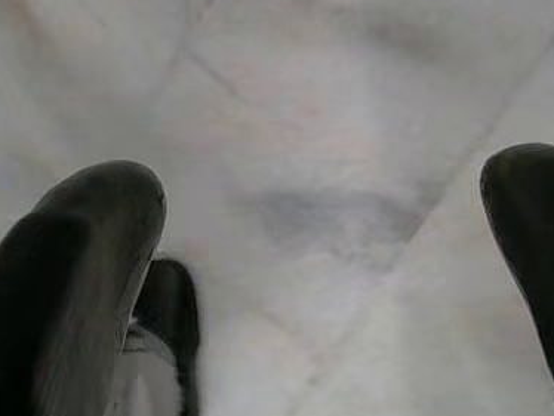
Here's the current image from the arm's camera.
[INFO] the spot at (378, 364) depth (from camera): 65.6 centimetres.
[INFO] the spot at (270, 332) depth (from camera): 65.5 centimetres.
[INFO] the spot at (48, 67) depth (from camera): 64.2 centimetres.
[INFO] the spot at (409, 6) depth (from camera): 63.3 centimetres.
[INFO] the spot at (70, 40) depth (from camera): 64.0 centimetres.
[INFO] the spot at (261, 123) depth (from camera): 64.2 centimetres.
